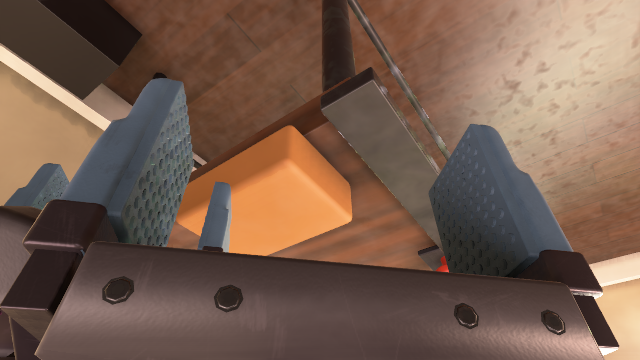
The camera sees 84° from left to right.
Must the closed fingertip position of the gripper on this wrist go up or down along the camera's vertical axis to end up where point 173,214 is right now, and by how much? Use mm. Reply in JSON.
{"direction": "down", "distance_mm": 24}

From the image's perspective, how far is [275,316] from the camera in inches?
2.37

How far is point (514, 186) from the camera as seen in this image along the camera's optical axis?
103mm

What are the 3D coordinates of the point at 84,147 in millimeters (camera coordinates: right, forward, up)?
(-745, 1132, 103)

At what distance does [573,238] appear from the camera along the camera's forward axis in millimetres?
1824

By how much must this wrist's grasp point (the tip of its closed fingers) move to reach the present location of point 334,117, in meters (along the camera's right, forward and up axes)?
(0.010, 0.163, 0.038)

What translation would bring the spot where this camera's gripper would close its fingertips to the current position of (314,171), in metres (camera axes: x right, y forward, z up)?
(-0.006, 0.176, -0.006)

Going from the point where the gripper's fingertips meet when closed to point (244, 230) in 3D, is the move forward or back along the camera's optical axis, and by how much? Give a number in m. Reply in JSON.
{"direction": "forward", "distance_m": 0.213}

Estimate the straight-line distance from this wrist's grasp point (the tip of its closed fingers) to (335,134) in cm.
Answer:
19.2

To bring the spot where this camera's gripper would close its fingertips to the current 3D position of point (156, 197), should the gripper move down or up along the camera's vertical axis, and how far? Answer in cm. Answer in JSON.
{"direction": "down", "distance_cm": 1.8}

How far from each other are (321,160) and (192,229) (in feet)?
0.46

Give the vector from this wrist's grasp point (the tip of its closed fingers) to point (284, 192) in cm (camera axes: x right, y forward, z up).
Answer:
(-3.1, 17.2, -2.3)

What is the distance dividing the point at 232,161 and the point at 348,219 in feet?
0.39

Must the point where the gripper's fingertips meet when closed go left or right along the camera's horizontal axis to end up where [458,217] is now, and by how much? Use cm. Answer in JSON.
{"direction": "right", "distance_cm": 4.6}

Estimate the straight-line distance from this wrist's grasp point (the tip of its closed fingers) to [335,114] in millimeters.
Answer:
166

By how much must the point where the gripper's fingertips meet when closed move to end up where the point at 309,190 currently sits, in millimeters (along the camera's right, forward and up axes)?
(-10, 170, -22)

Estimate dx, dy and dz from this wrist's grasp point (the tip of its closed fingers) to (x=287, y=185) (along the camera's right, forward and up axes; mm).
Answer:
(-28, 165, -17)

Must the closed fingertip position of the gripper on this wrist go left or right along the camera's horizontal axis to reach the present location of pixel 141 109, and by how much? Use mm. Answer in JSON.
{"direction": "left", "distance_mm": 50}

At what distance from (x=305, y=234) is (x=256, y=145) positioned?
0.10 meters

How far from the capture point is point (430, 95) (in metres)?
1.20
